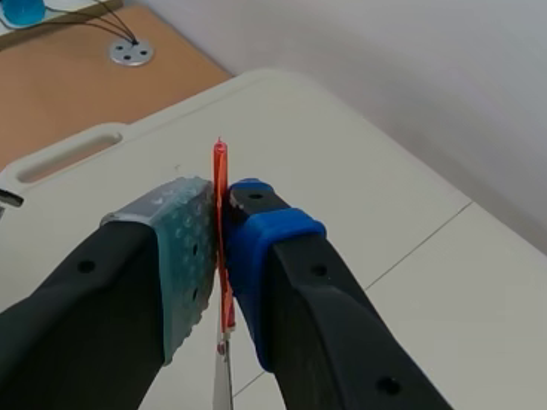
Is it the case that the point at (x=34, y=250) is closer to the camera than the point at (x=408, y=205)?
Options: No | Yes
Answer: Yes
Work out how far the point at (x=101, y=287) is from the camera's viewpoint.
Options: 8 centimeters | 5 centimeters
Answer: 8 centimeters
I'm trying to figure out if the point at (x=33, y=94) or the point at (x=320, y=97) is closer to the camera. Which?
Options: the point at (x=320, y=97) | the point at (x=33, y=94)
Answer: the point at (x=320, y=97)
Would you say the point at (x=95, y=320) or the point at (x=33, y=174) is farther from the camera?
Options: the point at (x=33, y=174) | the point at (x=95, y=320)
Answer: the point at (x=33, y=174)
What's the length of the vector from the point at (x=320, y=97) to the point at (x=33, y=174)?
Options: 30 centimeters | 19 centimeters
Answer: 30 centimeters
